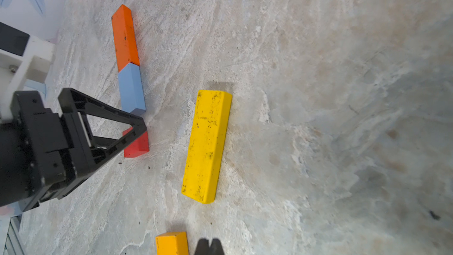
Question: Give me the direct distance from the blue block at column 128, row 77 to the yellow block at column 213, row 102. In mm, please. Roughly is fine.
Answer: approx. 135 millimetres

Question: From this photo, how wide is the yellow block at column 213, row 102, in mm? Roughly is fine.
Answer: approx. 31 millimetres

Question: Which has more distance from the camera: the yellow block at column 213, row 102 or the blue block at column 128, row 77?
Answer: the blue block

Question: What's the depth of the long orange block at column 127, row 52 in this frame, in mm? Roughly is fine.
Answer: approx. 272 millimetres

